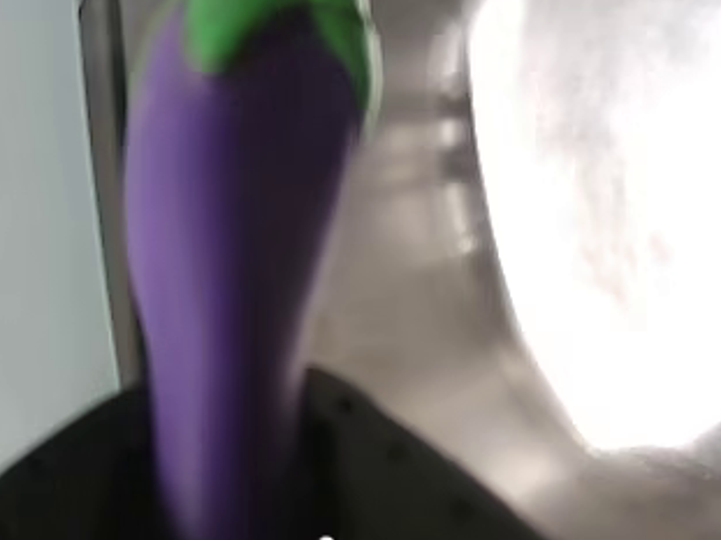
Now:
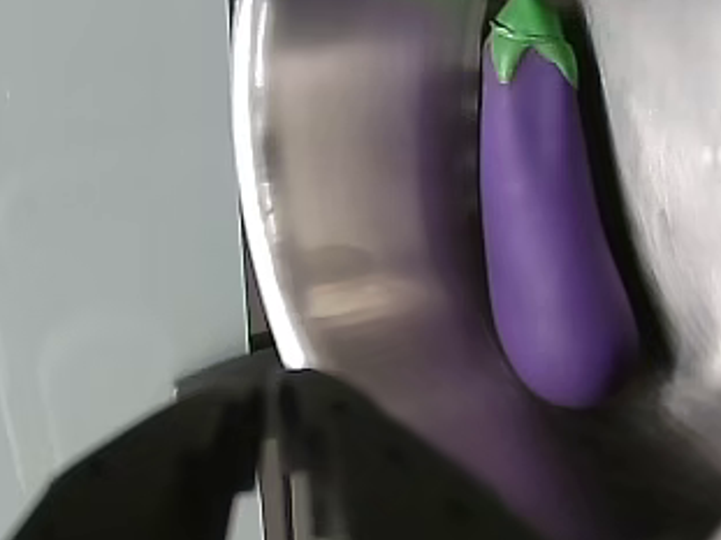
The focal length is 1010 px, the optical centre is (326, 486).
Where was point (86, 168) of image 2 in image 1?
out of view
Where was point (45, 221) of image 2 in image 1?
out of view
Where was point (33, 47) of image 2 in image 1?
out of view
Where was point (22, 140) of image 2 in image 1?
out of view
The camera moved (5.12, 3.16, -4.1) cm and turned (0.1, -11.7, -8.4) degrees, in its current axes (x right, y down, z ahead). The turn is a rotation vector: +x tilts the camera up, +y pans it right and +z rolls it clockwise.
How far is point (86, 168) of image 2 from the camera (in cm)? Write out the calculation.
Same point in image 1: out of view, so can't triangulate
Estimated depth ~ 50.9 cm
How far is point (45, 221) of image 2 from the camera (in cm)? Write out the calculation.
Same point in image 1: out of view, so can't triangulate
Estimated depth ~ 51.4 cm
